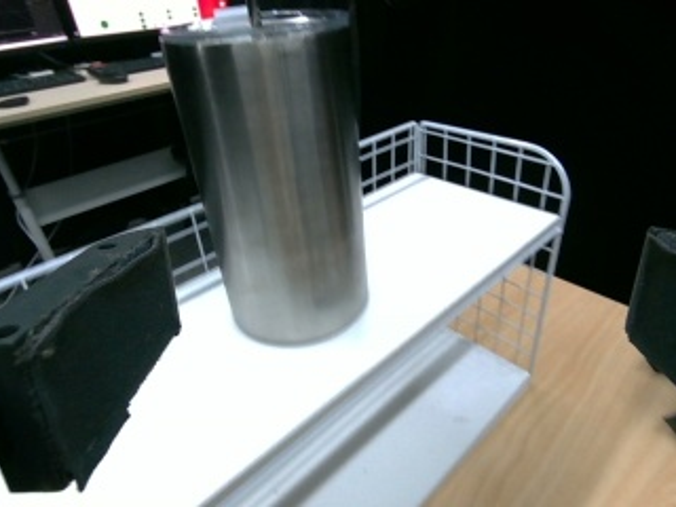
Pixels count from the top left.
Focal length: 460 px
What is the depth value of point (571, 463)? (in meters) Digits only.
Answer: 0.395
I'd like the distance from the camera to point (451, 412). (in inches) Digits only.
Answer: 16.9
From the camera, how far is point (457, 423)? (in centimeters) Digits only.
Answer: 42.0
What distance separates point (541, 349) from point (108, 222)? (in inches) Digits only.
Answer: 79.1
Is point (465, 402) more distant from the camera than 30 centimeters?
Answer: yes
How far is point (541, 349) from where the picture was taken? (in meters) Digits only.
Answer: 0.511
